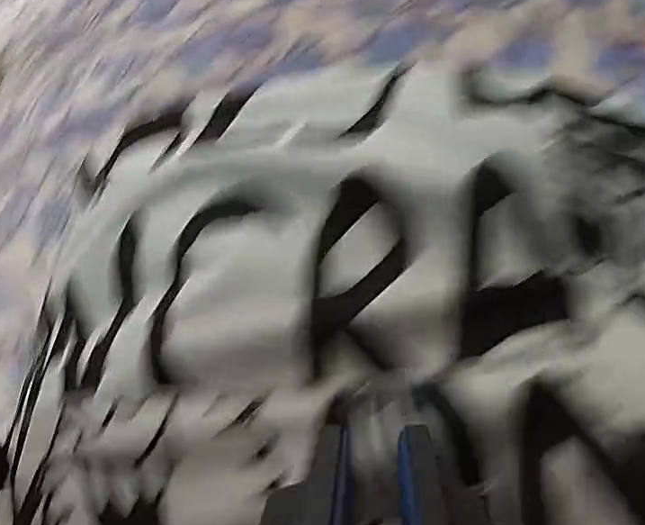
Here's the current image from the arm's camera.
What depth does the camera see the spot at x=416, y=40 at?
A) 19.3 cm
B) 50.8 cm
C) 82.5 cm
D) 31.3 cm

D)

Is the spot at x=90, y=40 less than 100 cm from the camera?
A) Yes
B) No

A)

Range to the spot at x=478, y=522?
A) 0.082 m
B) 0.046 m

A)

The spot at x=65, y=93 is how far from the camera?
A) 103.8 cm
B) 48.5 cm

B)

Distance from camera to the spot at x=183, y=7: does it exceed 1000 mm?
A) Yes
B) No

B)

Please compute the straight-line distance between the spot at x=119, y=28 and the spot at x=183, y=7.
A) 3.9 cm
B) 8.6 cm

B)

